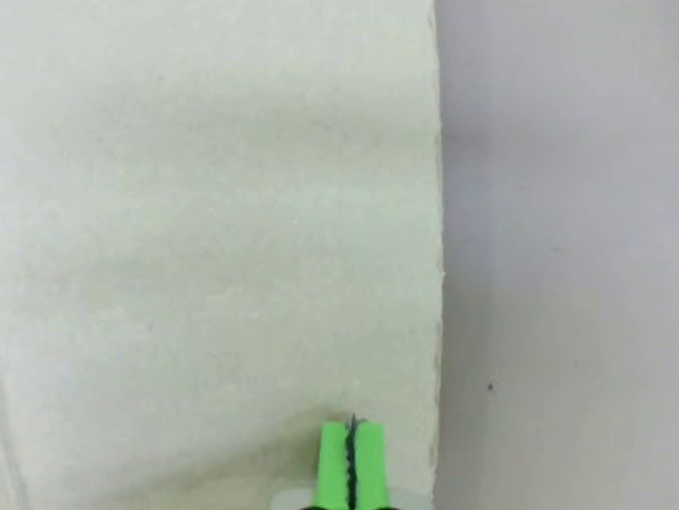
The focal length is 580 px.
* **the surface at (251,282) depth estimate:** 14 centimeters.
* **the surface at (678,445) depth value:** 22 centimeters.
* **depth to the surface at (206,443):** 15 centimeters.
